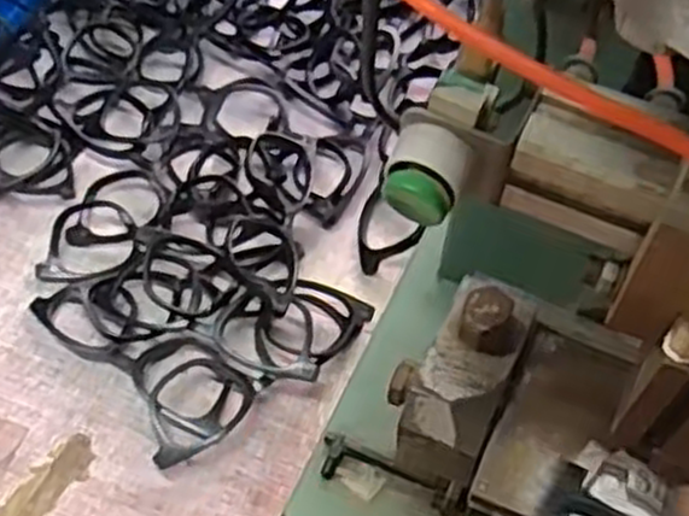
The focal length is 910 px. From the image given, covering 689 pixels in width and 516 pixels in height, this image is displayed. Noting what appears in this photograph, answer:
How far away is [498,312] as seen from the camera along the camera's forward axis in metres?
0.316

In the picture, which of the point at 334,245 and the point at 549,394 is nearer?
the point at 549,394

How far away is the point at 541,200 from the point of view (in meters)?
0.240

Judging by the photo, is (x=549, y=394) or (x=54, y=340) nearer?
(x=549, y=394)

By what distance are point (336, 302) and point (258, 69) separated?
0.646ft

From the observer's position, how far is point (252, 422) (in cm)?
50.9

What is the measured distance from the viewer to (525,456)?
0.312 m

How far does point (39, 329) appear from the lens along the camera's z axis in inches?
21.23

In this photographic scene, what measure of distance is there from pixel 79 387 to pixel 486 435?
0.939 ft

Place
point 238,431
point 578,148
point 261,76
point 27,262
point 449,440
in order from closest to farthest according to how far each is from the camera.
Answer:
point 578,148 < point 449,440 < point 238,431 < point 27,262 < point 261,76

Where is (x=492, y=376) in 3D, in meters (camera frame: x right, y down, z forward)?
(0.053, 0.042, 0.320)

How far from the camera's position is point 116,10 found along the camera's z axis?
65.6cm

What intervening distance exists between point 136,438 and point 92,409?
32mm

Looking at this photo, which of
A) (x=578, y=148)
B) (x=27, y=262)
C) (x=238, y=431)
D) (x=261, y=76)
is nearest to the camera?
(x=578, y=148)

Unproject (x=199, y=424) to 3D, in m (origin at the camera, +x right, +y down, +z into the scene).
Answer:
(-0.080, 0.093, 0.503)

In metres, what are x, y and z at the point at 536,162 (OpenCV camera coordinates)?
(0.048, -0.024, 0.226)

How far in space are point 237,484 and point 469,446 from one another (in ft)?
0.687

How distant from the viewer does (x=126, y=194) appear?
593 millimetres

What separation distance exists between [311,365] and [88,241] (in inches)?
6.72

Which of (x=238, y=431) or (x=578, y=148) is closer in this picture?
(x=578, y=148)

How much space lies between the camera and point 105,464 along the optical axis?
19.47 inches

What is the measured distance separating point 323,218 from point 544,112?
0.347 m

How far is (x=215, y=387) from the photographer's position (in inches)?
20.51
